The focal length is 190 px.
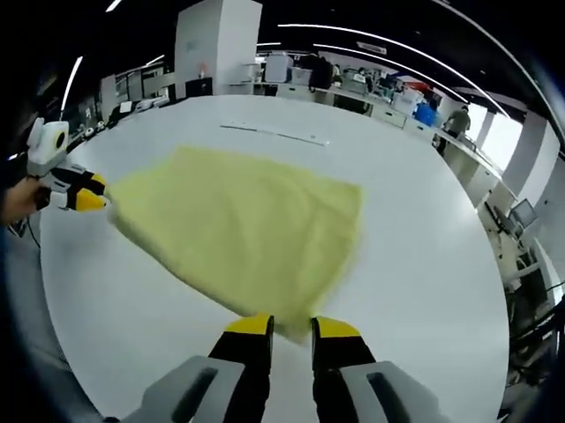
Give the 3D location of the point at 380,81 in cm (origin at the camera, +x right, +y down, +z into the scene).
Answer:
(273.2, -443.7, 378.7)

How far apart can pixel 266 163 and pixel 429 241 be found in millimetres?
281

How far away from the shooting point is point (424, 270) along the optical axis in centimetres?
17.8

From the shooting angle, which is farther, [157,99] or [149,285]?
[157,99]

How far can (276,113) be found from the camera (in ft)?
1.828

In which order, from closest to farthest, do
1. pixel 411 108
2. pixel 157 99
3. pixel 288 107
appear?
pixel 288 107 < pixel 157 99 < pixel 411 108

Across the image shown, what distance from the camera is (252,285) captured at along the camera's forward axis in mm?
153

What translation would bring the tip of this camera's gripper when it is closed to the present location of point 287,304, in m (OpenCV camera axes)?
(-0.013, 0.007, 0.017)

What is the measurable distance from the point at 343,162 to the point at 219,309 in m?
0.318

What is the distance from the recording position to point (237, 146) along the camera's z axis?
33.9 cm

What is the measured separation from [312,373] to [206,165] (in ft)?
1.033

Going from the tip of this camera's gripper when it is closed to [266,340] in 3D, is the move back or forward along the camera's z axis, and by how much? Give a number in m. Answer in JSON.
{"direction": "back", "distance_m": 0.050}

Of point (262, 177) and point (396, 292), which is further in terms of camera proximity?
point (262, 177)

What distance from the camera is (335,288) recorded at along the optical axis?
0.160m

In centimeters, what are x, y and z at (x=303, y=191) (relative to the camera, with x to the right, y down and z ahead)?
(1.8, -4.9, 24.4)

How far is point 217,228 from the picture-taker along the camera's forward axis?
191mm

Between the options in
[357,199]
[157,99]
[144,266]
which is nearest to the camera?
[144,266]

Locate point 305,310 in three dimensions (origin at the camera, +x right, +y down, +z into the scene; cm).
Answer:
(1.3, 6.7, 14.2)

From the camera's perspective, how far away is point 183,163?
28.0cm

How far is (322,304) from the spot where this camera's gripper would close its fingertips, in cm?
2.8

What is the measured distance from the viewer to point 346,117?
2.111 ft

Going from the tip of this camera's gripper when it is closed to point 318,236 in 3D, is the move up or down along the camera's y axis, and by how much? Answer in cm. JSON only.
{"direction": "up", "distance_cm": 4.7}

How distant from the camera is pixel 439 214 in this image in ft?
0.861

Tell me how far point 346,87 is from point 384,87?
8.739 ft

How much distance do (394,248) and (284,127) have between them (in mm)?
404

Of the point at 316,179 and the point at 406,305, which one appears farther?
the point at 316,179

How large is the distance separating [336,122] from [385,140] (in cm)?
17.9
